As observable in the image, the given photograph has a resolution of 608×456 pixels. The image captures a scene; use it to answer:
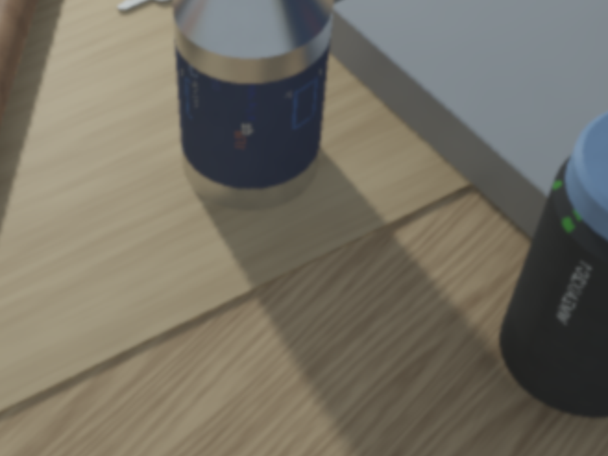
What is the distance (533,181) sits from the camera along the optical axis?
1.512 feet

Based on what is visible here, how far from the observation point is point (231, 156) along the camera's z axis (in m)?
0.45

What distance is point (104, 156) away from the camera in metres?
0.50

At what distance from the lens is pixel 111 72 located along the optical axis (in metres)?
0.54

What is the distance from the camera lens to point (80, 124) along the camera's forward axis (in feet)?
1.68

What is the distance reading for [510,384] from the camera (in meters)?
0.43

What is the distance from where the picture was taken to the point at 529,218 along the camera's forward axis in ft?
1.55

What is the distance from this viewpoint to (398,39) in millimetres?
513
